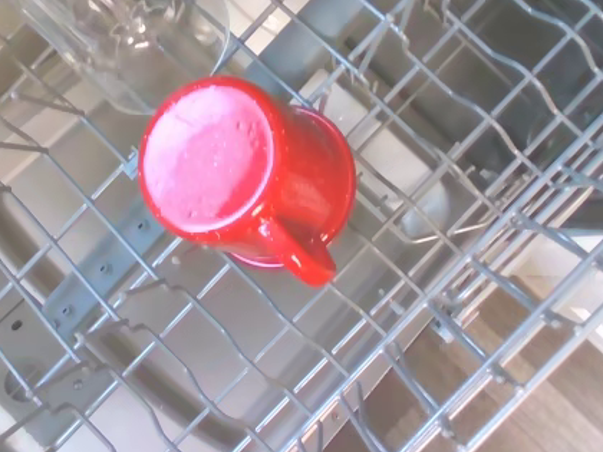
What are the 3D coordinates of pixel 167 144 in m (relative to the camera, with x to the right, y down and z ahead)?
(-0.063, -0.038, 0.399)

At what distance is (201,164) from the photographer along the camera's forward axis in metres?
0.392

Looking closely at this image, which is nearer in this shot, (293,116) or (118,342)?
(293,116)

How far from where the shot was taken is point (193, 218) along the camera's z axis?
390mm

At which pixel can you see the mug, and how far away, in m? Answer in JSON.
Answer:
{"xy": [239, 180], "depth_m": 0.384}

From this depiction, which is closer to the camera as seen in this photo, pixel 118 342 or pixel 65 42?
pixel 65 42

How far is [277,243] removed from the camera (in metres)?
0.386

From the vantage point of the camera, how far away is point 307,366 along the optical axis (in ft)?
2.531

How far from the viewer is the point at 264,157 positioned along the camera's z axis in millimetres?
380

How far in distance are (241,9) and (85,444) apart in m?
0.395

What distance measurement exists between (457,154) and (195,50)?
0.155 meters

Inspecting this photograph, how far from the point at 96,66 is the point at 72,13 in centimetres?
3.1

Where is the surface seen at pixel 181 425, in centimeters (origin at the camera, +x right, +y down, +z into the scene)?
(-10.5, 17.4, 75.7)

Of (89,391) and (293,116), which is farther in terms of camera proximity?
(89,391)

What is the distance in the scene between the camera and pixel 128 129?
2.527 ft

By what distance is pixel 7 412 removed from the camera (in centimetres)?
72.4

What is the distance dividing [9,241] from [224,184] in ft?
1.414

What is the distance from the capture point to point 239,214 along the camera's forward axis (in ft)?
1.252
